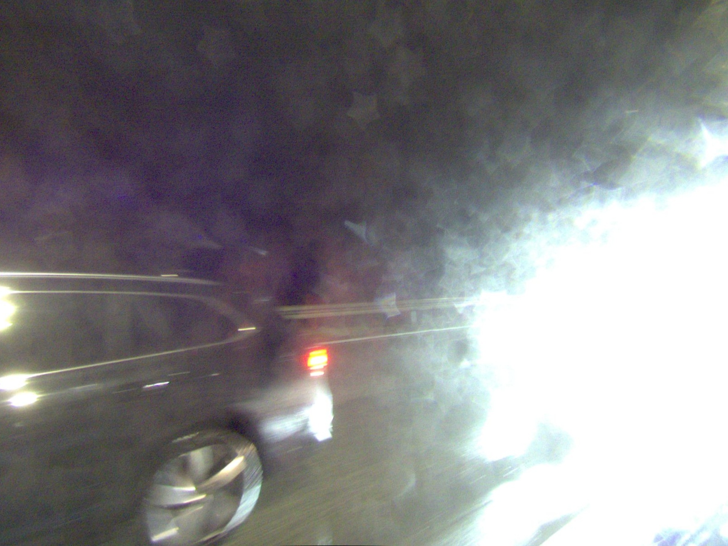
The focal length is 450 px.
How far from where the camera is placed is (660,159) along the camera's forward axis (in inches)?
2387

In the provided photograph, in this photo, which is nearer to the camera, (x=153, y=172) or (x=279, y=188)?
(x=153, y=172)

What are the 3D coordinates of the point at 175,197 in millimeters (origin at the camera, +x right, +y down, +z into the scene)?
(-5476, -2108, 12730)

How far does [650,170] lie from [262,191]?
47.8m

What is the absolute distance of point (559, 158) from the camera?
2969 centimetres

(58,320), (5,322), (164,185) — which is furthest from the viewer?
(164,185)

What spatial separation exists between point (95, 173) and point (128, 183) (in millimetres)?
1592

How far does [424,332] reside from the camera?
39.3ft

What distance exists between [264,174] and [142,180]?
20.7ft

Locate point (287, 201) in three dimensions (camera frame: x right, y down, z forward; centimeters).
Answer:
(-373, -331, 2158)

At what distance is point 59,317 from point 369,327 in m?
9.66

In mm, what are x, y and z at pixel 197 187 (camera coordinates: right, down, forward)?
(-4703, -2306, 12426)

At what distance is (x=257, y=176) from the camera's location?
58.6 feet

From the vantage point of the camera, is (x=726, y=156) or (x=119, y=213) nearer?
(x=119, y=213)

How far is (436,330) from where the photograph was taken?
1253 centimetres

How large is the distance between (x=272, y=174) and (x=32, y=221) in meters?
10.3

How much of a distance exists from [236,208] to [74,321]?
19905 mm

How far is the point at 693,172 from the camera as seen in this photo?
46.8 metres

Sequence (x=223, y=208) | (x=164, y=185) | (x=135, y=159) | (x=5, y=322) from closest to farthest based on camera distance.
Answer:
1. (x=5, y=322)
2. (x=164, y=185)
3. (x=135, y=159)
4. (x=223, y=208)

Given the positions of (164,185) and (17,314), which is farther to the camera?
(164,185)

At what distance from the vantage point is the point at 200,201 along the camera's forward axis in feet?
44.1

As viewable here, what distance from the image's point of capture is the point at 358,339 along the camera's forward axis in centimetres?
1055

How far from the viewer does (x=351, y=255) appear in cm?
2021
